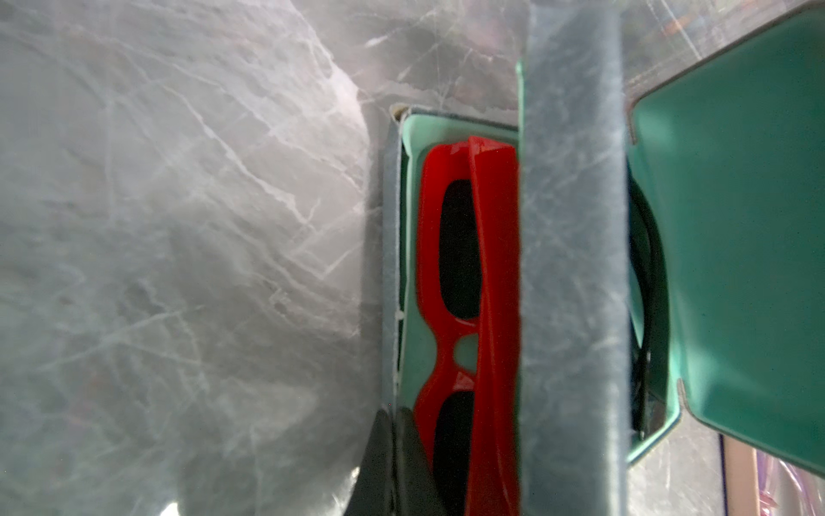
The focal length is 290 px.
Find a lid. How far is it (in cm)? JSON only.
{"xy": [726, 153], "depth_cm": 11.4}
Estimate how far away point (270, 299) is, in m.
0.096
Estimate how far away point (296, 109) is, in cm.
10.3
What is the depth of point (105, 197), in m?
0.081
